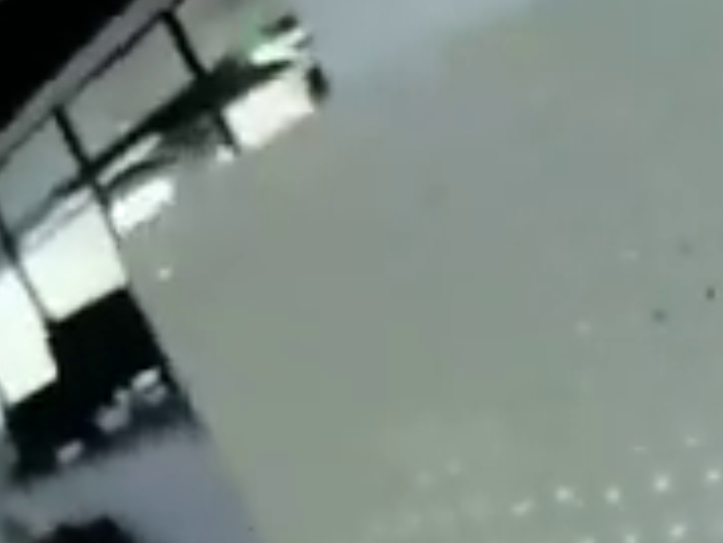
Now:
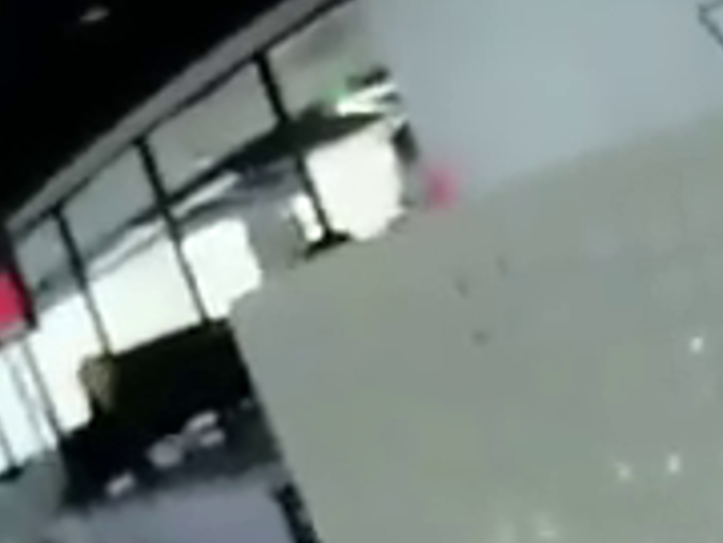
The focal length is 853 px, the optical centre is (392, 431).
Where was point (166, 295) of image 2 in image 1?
[98, 261]
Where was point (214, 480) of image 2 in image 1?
[163, 435]
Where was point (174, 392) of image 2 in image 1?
[113, 352]
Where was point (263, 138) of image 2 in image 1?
[181, 96]
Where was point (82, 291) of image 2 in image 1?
[15, 266]
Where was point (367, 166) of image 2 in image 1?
[284, 110]
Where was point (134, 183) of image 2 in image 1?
[56, 153]
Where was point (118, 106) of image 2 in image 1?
[32, 79]
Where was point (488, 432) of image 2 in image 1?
[369, 340]
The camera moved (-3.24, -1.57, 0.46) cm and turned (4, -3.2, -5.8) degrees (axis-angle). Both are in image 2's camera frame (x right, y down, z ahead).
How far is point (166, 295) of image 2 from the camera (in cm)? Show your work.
Match in image 1: (98, 261)
Lens distortion: too large to triangulate
Depth by eye ≈ 481.0 cm
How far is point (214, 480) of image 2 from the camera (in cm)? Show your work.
Match in image 1: (163, 435)
Lens distortion: small
Without the rotation = (163, 435) rotated by (-4, 3.2, 5.8) degrees = (211, 474)
Disparity in y = 474 - 480 = -6 px, too small to triangulate
Depth by eye ≈ 252.2 cm
